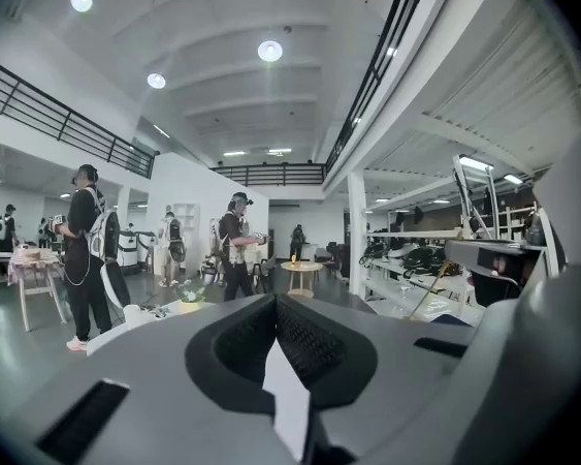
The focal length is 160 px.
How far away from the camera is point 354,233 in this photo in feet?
10.91

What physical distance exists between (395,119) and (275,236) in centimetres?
602.9

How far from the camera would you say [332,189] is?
5313 millimetres

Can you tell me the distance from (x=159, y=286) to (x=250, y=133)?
8.52 metres

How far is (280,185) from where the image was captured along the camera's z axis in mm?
6478

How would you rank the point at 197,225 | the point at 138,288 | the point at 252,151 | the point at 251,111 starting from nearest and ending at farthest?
1. the point at 138,288
2. the point at 197,225
3. the point at 251,111
4. the point at 252,151

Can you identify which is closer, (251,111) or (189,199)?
(189,199)

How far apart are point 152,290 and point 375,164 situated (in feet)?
20.33

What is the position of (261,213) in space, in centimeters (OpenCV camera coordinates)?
(-86.9, -57.4, 462.1)

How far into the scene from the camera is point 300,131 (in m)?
7.84

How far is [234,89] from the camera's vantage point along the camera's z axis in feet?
15.45

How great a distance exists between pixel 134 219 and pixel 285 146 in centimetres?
952.2

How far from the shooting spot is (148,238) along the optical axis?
3.97 metres

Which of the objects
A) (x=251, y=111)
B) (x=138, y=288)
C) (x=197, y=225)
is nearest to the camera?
(x=138, y=288)

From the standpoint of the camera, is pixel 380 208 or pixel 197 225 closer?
pixel 380 208

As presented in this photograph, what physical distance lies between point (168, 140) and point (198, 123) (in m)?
1.82

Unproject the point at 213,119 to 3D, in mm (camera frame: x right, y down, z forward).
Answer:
(-3871, -5754, 6185)

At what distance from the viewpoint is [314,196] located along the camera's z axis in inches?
256.40

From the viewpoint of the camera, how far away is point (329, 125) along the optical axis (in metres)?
6.45

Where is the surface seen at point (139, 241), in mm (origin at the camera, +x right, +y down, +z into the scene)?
(-4726, 395, 3687)

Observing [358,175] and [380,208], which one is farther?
[358,175]

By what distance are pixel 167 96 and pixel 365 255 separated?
370.16 inches

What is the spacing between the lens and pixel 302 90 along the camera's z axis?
509.4 centimetres
